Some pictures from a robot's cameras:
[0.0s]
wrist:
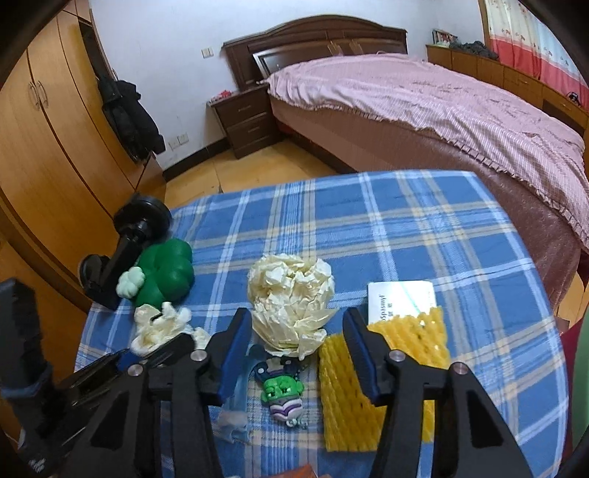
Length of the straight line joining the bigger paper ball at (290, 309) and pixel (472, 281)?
Measured in 3D, the distance from the bigger paper ball at (290, 309) to pixel (472, 281) is 15.1 cm.
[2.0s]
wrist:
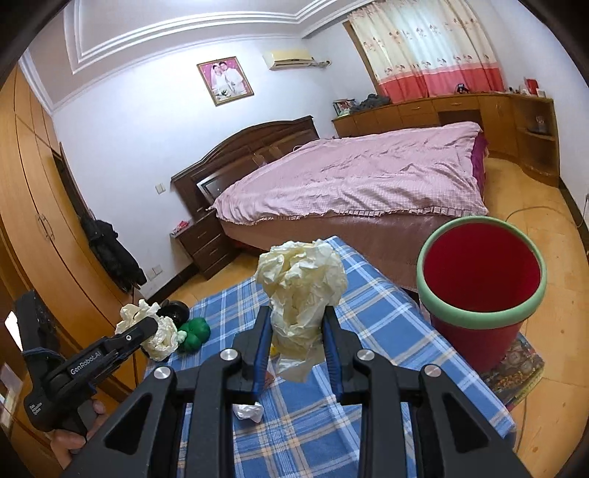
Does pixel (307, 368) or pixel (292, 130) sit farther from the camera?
Of pixel (307, 368) and pixel (292, 130), the more distant from the viewpoint is pixel (292, 130).
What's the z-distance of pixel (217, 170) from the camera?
Pixel (217, 170) is at a depth of 216.3 cm.
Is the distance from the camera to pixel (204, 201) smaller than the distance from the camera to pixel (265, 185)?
No.
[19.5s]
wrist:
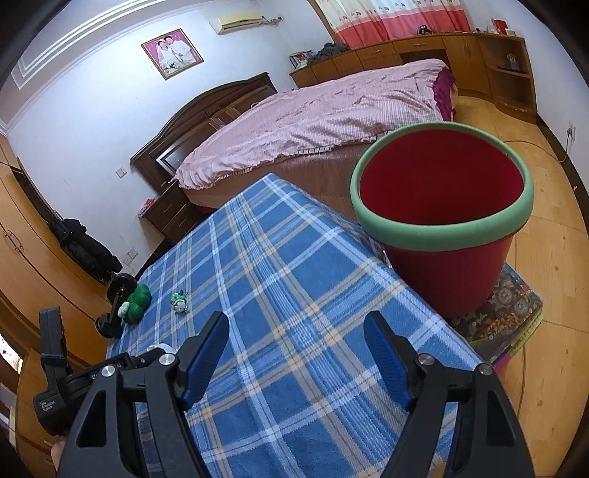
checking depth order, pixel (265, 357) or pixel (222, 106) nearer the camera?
Between pixel (222, 106) and pixel (265, 357), the nearer to the camera turns out to be pixel (265, 357).
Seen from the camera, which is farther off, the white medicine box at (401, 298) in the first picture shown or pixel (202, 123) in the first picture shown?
Of the white medicine box at (401, 298) in the first picture shown and pixel (202, 123) in the first picture shown, the more distant from the viewpoint is pixel (202, 123) in the first picture shown.
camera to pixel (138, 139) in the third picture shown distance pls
From the lens, pixel (138, 139) in the third picture shown is about 159.7 cm away.
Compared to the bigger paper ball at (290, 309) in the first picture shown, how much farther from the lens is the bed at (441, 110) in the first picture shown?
The distance from the camera to the bed at (441, 110) in the first picture shown exceeds that to the bigger paper ball at (290, 309) in the first picture shown by 36.6 cm.
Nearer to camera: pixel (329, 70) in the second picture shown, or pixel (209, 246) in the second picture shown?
When pixel (329, 70) in the second picture shown and pixel (209, 246) in the second picture shown are compared by distance to the camera, the closer is pixel (209, 246) in the second picture shown.
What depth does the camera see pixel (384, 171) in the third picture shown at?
The depth at pixel (384, 171) in the third picture shown is 31.0 cm.
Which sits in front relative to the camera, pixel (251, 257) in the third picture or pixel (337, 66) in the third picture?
Looking at pixel (251, 257) in the third picture and pixel (337, 66) in the third picture, what sits nearer the lens is pixel (251, 257) in the third picture.
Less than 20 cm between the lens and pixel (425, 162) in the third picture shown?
No.
